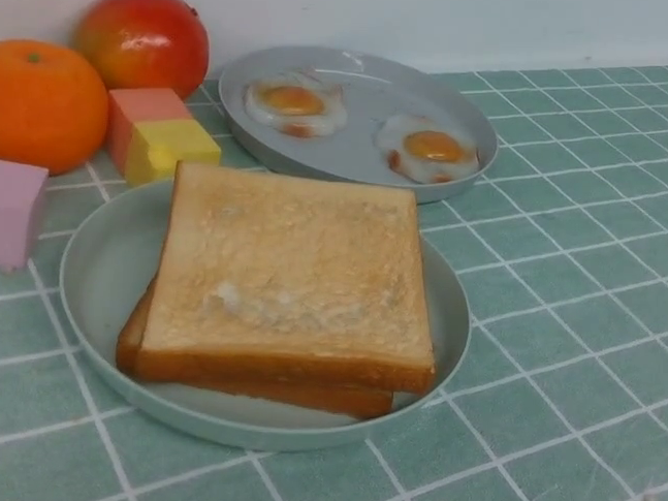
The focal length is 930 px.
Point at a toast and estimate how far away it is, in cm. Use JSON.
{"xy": [289, 282], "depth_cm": 40.5}
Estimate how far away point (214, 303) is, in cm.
38.4
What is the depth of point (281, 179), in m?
0.450
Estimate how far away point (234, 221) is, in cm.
42.3
